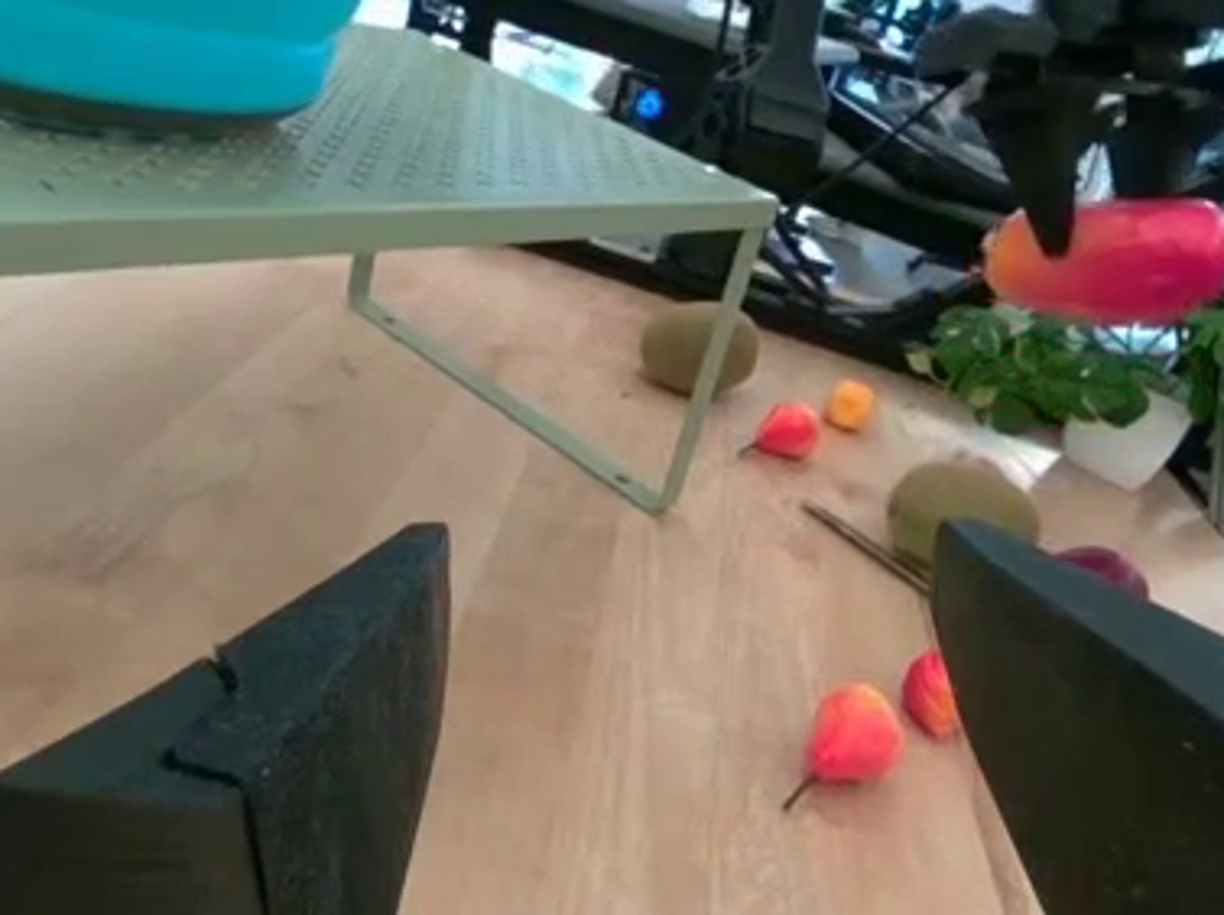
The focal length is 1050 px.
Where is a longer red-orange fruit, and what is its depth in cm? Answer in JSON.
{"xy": [1147, 264], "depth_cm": 44.3}
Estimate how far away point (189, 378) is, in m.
0.47
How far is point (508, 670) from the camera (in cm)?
35.5
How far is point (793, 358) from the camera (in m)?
0.72
